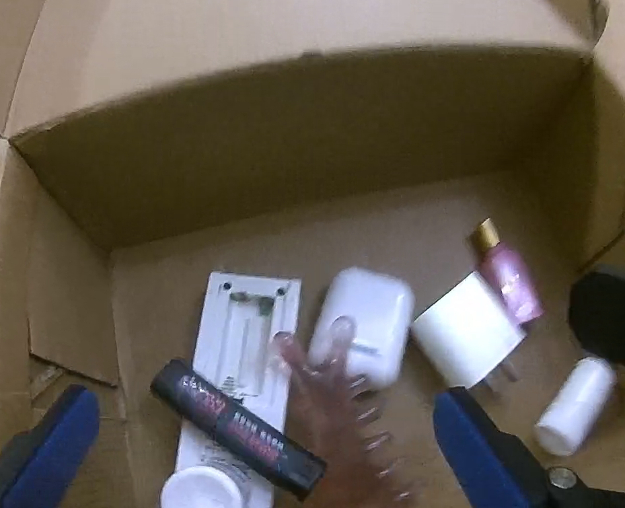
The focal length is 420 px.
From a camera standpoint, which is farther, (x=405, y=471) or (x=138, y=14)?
(x=405, y=471)

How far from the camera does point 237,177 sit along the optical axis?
189mm

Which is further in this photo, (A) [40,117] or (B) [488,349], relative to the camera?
(B) [488,349]

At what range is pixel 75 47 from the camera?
14.4 centimetres

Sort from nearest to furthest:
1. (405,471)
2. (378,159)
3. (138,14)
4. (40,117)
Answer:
(40,117), (138,14), (405,471), (378,159)

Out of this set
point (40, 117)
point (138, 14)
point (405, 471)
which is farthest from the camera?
point (405, 471)

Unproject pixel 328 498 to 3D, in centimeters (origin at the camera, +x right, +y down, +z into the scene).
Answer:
(1.0, 10.7, 15.9)

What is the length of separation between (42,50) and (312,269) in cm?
17.5

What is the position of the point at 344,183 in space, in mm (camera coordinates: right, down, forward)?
(17, -37, 217)

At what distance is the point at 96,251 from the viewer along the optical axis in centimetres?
19.7

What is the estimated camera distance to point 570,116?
0.19m

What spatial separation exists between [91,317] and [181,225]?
0.07 m

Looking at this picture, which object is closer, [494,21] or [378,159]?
[494,21]

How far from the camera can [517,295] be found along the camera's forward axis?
7.75 inches

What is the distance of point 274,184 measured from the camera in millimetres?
203

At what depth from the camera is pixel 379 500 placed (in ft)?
0.53

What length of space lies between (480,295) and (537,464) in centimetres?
12.0

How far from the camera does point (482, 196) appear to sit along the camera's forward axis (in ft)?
0.78

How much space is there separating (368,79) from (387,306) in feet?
0.33

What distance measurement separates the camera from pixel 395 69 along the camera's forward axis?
0.15 meters

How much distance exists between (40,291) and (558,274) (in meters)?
0.27

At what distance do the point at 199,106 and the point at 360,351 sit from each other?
0.12m

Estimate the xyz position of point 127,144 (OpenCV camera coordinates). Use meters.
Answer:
(-0.072, -0.044, 0.148)
